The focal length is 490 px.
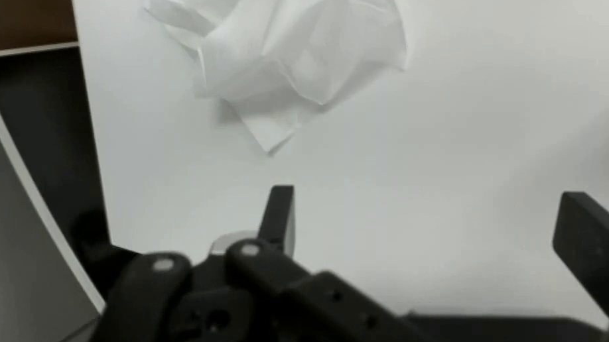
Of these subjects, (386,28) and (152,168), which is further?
(152,168)

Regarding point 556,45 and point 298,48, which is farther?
point 298,48

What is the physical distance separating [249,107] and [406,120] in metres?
0.16

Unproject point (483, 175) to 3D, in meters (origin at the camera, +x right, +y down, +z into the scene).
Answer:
(0.142, 0.003, 0.376)

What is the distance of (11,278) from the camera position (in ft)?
3.59

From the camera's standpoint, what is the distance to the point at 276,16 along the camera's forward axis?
0.39 meters

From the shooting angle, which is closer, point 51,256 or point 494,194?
point 494,194

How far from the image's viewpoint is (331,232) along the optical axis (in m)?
0.47

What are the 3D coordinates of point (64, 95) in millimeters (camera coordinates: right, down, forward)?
(-564, -179, 1180)

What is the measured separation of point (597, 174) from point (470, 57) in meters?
0.12

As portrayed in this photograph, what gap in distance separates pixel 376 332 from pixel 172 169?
498 millimetres

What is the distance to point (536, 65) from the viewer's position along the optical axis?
33.1 centimetres

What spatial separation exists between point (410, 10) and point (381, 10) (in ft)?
0.07

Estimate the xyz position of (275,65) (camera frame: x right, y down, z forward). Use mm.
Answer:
(-23, -86, 393)

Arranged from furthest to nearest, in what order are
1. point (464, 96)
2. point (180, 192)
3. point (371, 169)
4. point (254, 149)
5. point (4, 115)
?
1. point (4, 115)
2. point (180, 192)
3. point (254, 149)
4. point (371, 169)
5. point (464, 96)

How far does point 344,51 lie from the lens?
15.65 inches

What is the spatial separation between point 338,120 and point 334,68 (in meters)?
0.05

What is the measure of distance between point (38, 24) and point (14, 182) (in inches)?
14.36

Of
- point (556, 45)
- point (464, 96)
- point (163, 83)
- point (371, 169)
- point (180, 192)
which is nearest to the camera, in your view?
point (556, 45)

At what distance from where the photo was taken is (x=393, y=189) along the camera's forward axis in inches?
16.60

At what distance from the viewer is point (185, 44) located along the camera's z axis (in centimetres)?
48.5

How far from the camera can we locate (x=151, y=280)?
0.10 meters

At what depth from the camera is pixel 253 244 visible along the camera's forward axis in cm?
11.8
